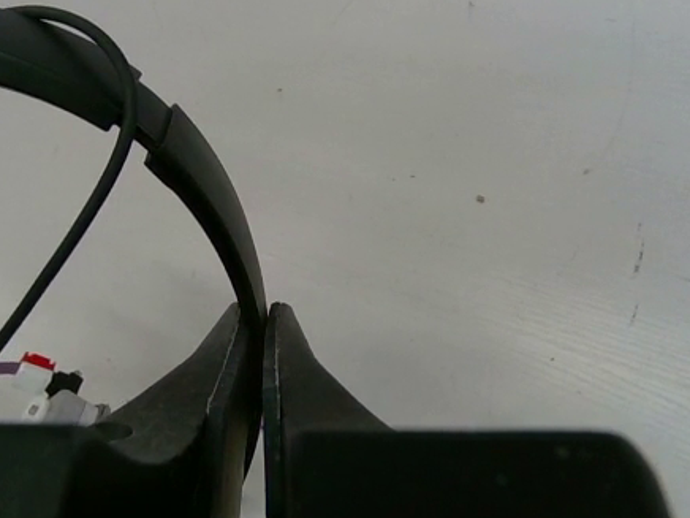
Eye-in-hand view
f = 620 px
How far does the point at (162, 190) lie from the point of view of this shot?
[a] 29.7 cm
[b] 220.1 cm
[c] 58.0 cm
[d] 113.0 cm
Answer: c
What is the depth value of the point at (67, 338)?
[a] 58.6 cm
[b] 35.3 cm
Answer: a
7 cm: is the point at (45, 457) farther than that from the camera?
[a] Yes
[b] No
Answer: b
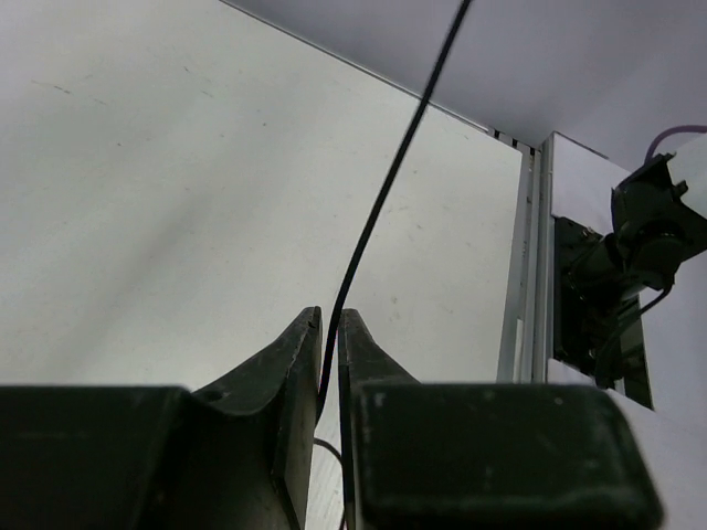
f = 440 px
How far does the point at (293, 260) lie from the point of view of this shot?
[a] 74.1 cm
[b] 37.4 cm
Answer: b
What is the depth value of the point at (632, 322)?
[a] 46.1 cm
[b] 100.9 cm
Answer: a
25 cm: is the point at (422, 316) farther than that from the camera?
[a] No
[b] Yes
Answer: b
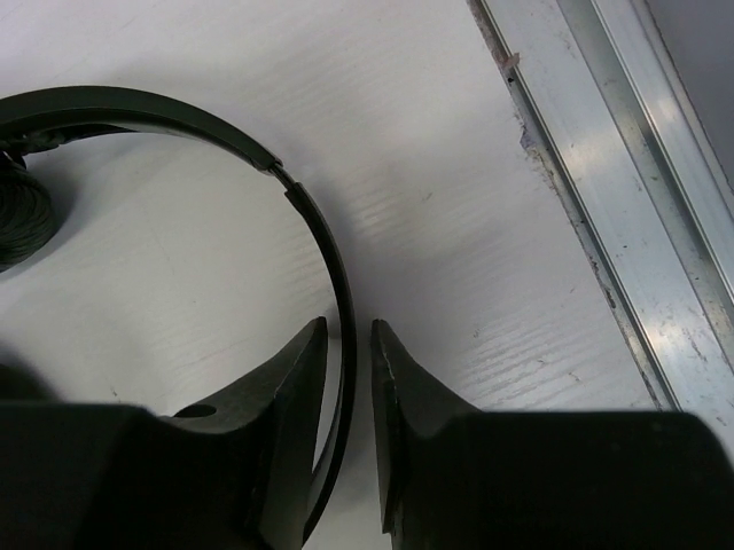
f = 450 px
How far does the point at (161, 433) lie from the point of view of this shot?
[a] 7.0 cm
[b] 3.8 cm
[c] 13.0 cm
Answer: b
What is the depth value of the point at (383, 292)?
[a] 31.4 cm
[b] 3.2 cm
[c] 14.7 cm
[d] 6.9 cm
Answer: c
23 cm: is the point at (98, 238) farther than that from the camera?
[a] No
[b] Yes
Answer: a
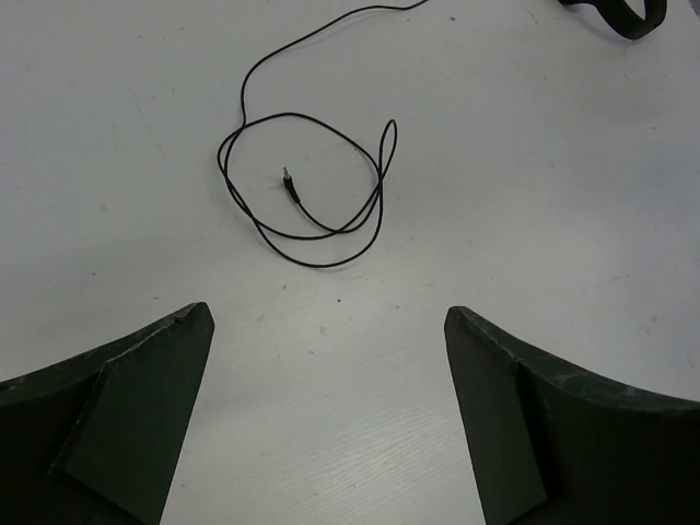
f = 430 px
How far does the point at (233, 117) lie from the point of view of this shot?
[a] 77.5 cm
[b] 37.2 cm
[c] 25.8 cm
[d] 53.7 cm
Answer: b
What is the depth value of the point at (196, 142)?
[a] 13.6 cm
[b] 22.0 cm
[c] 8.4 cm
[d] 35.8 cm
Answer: d
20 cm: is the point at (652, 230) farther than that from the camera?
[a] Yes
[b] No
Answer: a
